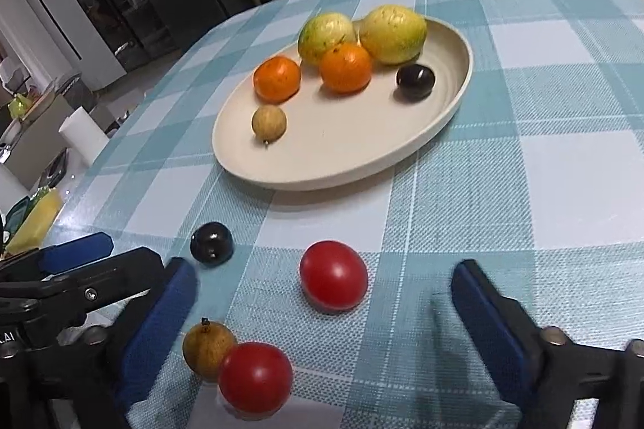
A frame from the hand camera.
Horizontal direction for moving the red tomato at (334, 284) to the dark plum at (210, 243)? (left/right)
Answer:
left
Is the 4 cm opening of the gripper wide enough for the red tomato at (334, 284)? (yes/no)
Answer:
yes
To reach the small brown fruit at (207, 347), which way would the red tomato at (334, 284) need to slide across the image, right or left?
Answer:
left
